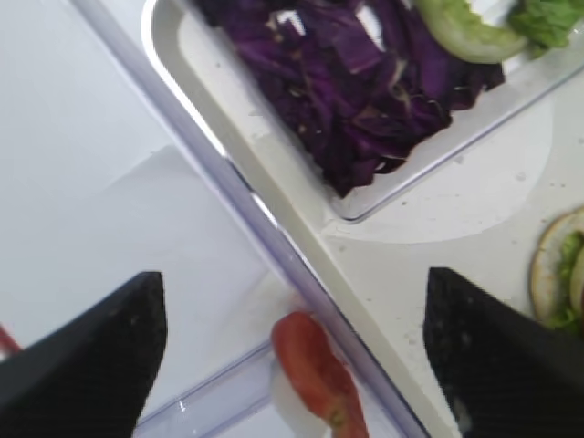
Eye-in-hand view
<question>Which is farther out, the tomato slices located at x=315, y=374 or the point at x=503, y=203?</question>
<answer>The point at x=503, y=203.</answer>
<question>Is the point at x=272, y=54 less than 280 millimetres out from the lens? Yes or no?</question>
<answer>Yes.</answer>
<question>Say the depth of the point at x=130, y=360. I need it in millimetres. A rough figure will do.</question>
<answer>87 millimetres.</answer>
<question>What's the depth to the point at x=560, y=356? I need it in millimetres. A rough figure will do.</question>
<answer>74 millimetres.</answer>
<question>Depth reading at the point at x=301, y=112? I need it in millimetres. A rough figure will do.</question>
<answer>224 millimetres.</answer>
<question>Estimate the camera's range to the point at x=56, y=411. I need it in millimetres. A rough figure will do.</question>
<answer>62 millimetres.</answer>
